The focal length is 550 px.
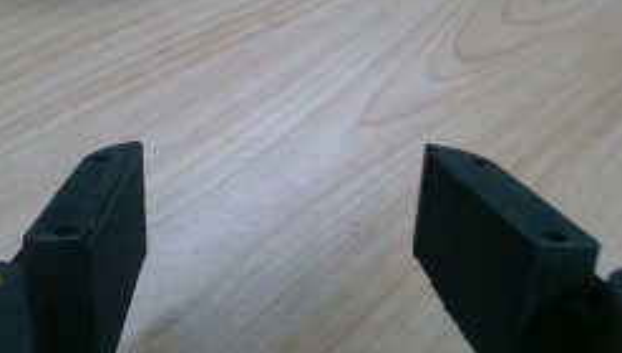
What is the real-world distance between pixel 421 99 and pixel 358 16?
0.131ft

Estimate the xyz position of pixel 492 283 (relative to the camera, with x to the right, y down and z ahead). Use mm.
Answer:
(25, 15, 81)

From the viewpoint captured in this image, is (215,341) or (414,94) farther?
(414,94)

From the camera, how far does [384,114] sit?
161 millimetres

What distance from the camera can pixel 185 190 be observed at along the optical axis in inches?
5.31

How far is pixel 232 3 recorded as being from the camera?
0.589 ft

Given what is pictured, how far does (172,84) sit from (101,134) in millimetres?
26

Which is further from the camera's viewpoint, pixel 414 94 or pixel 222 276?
pixel 414 94

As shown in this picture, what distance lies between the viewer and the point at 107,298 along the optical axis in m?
0.07

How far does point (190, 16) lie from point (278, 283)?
0.10 metres

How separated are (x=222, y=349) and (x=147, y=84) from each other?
0.08 meters

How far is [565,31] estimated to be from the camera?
198 millimetres

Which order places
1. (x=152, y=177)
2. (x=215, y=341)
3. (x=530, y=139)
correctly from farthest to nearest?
(x=530, y=139)
(x=152, y=177)
(x=215, y=341)

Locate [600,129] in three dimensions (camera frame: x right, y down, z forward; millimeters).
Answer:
(83, -14, 171)

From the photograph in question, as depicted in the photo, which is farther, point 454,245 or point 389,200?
point 389,200

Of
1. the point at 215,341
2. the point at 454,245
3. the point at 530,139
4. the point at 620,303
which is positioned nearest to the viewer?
the point at 620,303

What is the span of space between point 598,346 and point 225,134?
0.10 metres

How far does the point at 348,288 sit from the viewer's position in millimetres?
127

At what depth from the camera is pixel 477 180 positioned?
0.287 ft

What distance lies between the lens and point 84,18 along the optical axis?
16.4cm

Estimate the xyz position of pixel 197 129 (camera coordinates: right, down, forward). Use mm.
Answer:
(-31, -13, 146)

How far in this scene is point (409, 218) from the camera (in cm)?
14.2

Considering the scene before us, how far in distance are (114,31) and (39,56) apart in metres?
0.03
